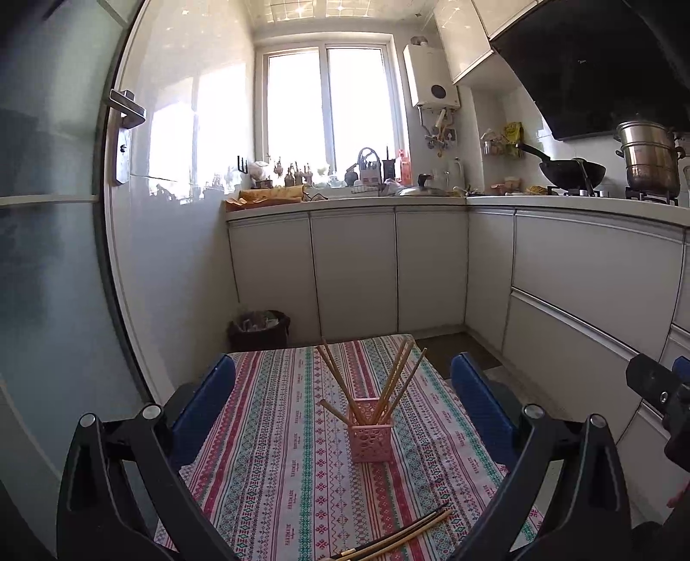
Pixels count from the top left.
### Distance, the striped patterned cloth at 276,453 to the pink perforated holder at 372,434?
The Euclidean distance from the striped patterned cloth at 276,453 to the pink perforated holder at 372,434 measures 7.6 inches.

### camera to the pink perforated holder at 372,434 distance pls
The scene depth at the pink perforated holder at 372,434 is 14.5 inches.

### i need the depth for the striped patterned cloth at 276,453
The striped patterned cloth at 276,453 has a depth from the camera of 16.2 inches.

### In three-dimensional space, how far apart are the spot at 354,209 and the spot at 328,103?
The straight-line distance between the spot at 354,209 and the spot at 328,103 is 42.1 inches.

